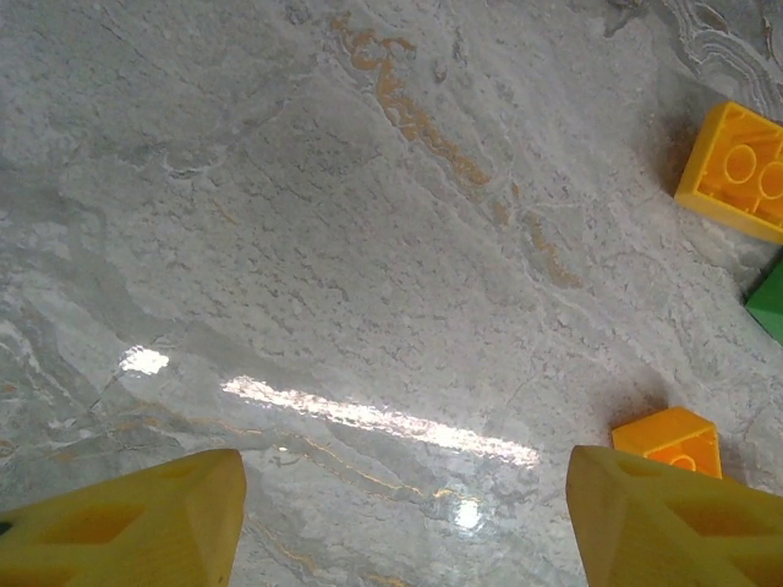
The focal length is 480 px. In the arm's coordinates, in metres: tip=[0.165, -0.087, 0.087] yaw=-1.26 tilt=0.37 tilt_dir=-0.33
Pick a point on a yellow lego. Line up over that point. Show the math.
Yellow lego: pixel (732, 177)
Where the gripper would land: (353, 362)
Offset right in the picture ≈ 0.130 m
Offset up in the picture ≈ 0.063 m
Picture right, in the arm's axes = (cos(yaw), sin(yaw)) = (cos(-1.26), sin(-1.26)) = (0.306, -0.952)
Picture up, in the arm's axes = (-sin(yaw), cos(yaw)) = (0.952, 0.306)
Move = offset right * picture right + offset up * picture up = 0.130 * (0.306, -0.952) + 0.063 * (0.952, 0.306) = (0.100, -0.104) m
Goal = tip + move = (0.165, -0.087) + (0.100, -0.104) = (0.265, -0.191) m
Length of the move = sqrt(0.100^2 + (-0.104)^2) = 0.144 m
Lined up to begin with (within 0.02 m)? 0.144 >= 0.02, so no
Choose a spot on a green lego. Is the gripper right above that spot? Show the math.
Green lego: pixel (762, 312)
Where the gripper would land: (353, 362)
Offset right in the picture ≈ 0.161 m
Offset up in the picture ≈ 0.013 m
Picture right, in the arm's axes = (cos(yaw), sin(yaw)) = (cos(-1.26), sin(-1.26)) = (0.306, -0.952)
Picture up, in the arm's axes = (-sin(yaw), cos(yaw)) = (0.952, 0.306)
Move = offset right * picture right + offset up * picture up = 0.161 * (0.306, -0.952) + 0.013 * (0.952, 0.306) = (0.062, -0.149) m
Goal = tip + move = (0.165, -0.087) + (0.062, -0.149) = (0.227, -0.236) m
Length of the move = sqrt(0.062^2 + (-0.149)^2) = 0.161 m
Lined up (within 0.02 m)? 0.161 >= 0.02, so no
